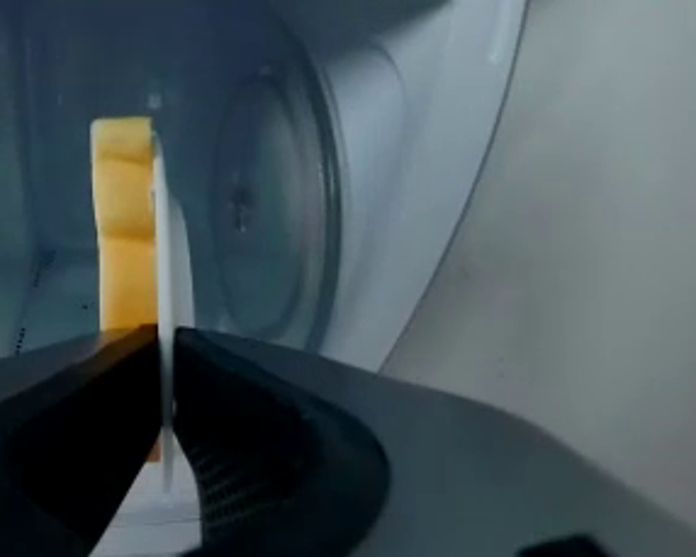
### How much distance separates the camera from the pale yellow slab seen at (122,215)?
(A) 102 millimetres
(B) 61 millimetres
A

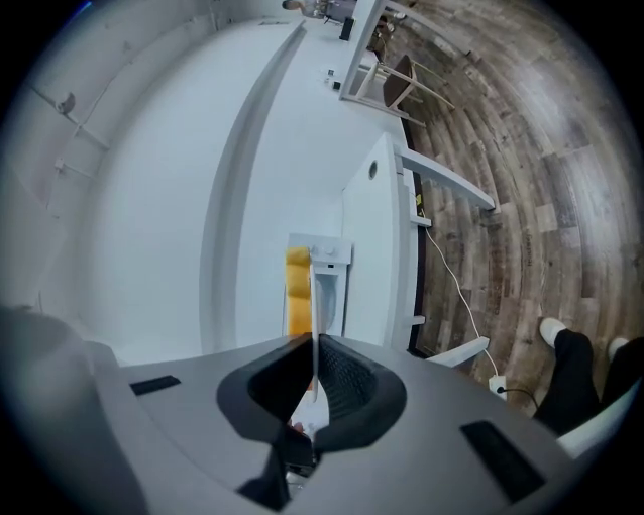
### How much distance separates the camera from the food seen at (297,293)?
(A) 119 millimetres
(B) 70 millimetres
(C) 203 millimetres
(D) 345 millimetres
A

